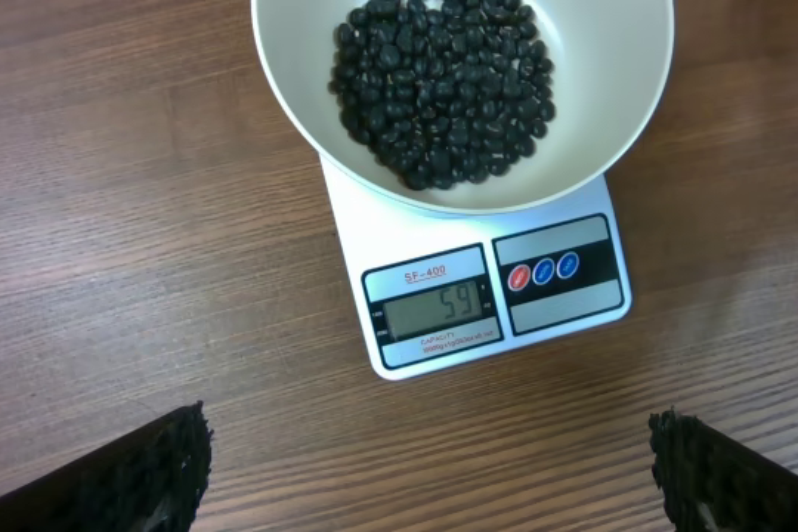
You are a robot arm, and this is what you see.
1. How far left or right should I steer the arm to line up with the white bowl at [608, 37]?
right: 0.078 m
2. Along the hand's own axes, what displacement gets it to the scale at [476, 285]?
right: 0.019 m; down: 0.052 m; forward: 0.160 m
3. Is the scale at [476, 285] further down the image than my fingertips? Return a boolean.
false
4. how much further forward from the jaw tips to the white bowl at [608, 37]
0.180 m
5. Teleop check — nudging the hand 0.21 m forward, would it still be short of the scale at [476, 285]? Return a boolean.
false
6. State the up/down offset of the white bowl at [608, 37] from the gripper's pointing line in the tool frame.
up: 0.070 m
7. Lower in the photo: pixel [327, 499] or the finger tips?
pixel [327, 499]
